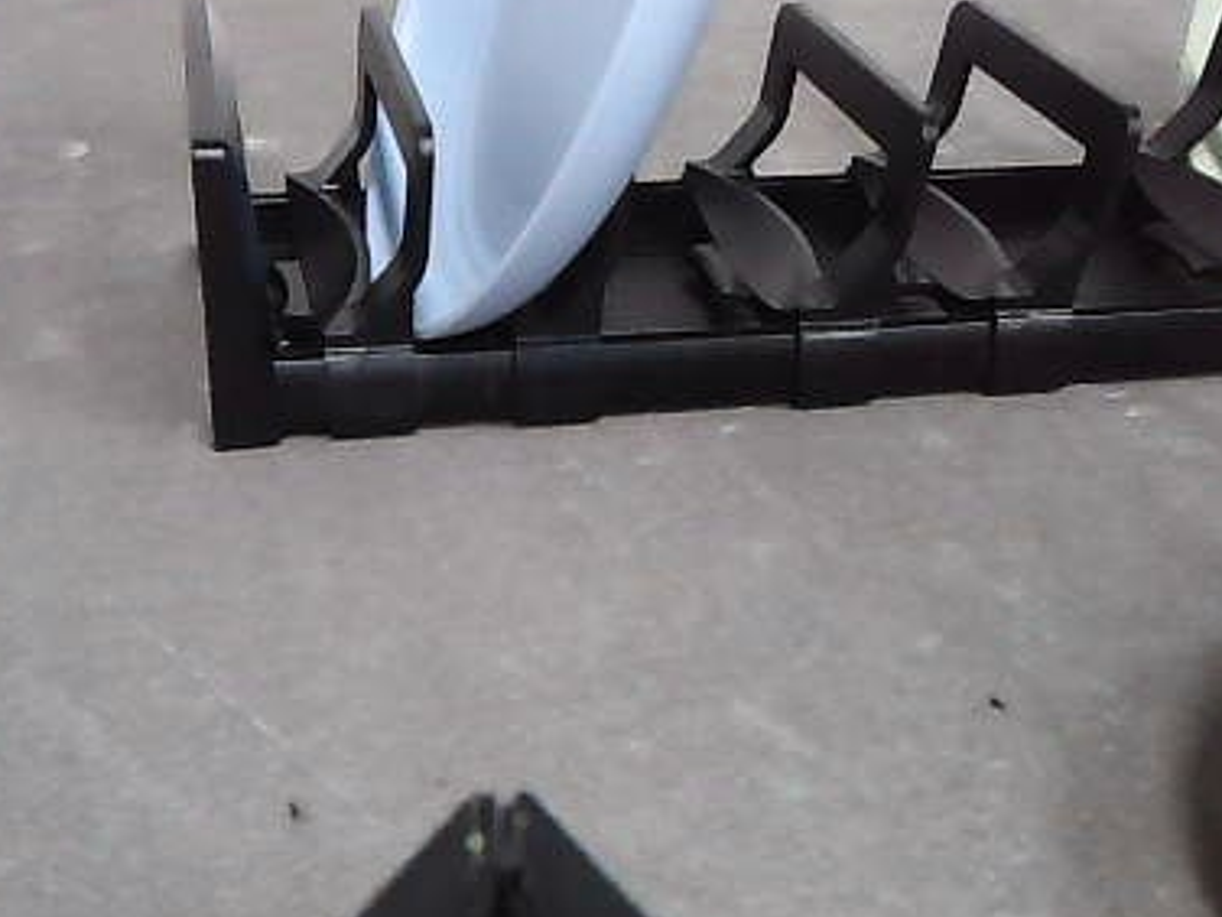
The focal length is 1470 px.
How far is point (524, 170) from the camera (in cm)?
38.3
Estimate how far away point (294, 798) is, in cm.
27.8
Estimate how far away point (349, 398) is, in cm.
37.6
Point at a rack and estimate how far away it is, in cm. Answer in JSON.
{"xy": [723, 248], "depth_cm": 44.6}
